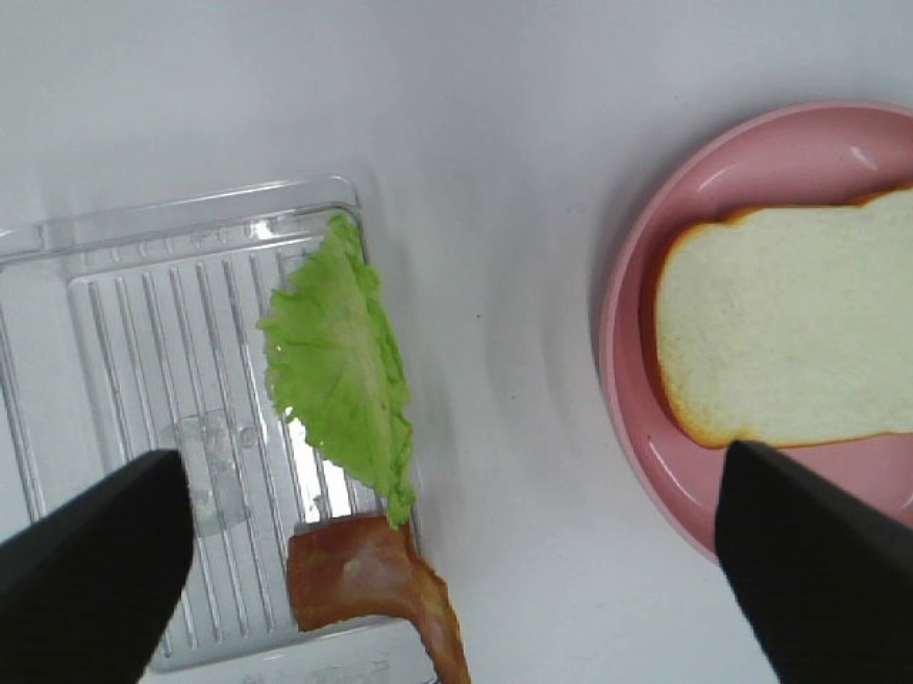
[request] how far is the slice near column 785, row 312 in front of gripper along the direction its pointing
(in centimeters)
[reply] 16.8 cm
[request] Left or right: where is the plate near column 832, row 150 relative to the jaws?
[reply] right
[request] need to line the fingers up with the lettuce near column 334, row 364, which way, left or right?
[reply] left
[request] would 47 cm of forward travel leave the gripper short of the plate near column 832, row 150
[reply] no
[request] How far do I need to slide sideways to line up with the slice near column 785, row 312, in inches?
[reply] right: 5.5 in
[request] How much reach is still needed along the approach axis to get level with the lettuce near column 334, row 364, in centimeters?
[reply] 15.9 cm
